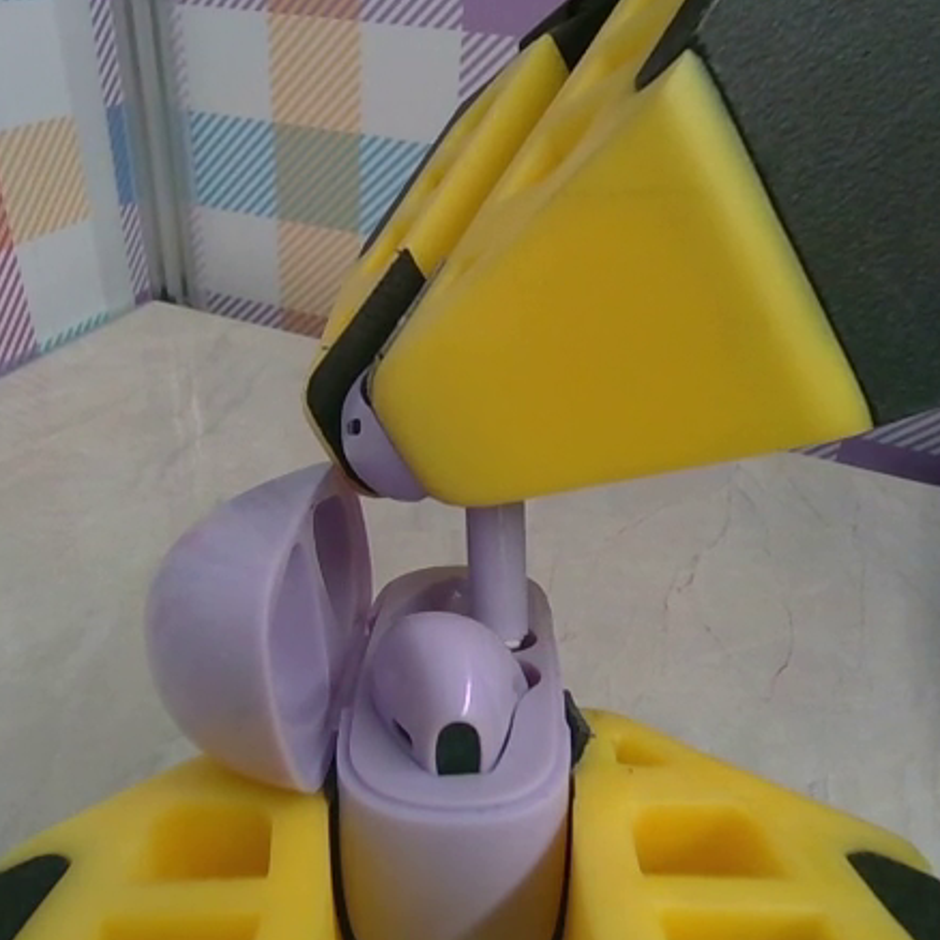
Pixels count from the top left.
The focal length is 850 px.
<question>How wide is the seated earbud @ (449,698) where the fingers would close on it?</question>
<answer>About 1.4 cm</answer>
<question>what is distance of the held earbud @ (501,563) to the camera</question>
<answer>About 8.6 cm</answer>
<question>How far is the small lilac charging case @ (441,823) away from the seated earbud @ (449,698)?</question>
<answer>About 1.0 cm</answer>
